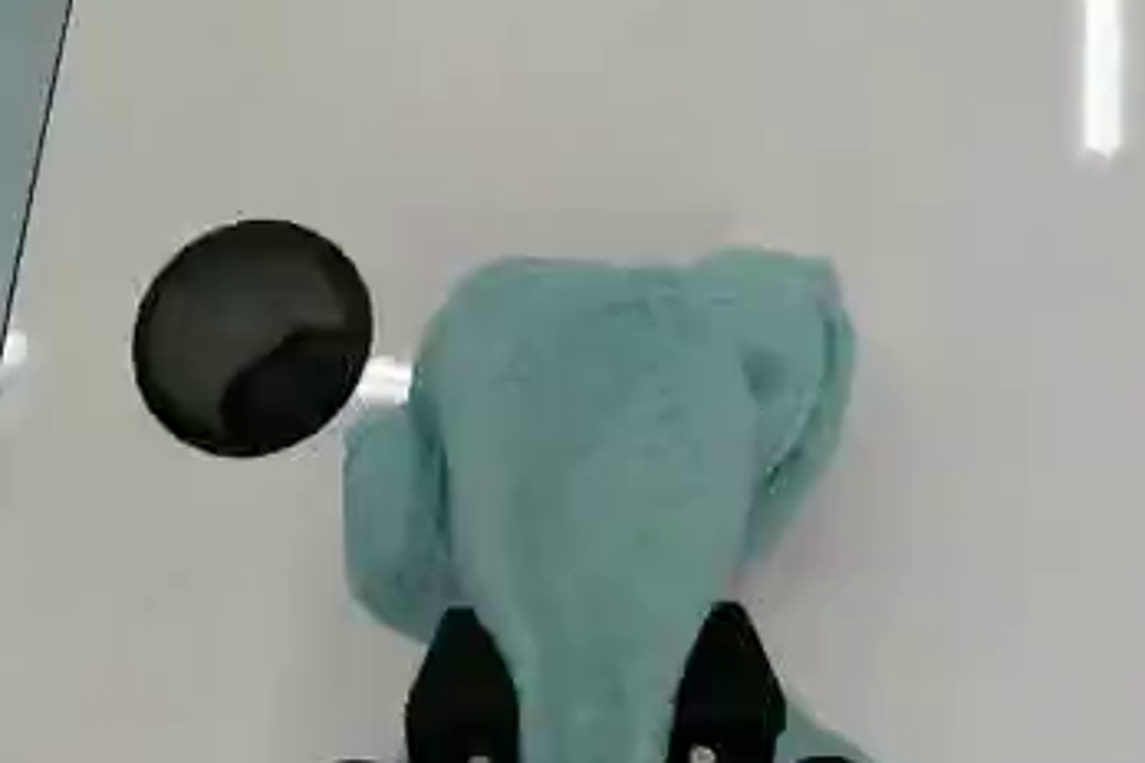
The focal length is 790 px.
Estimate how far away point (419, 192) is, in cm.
29.2
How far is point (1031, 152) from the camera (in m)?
0.279
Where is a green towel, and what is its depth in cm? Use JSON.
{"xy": [610, 435], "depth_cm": 13.2}
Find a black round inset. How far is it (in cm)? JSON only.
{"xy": [254, 340], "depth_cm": 28.5}
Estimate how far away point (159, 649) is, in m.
0.268
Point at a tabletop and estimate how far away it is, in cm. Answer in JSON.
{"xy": [978, 50], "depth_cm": 28.7}
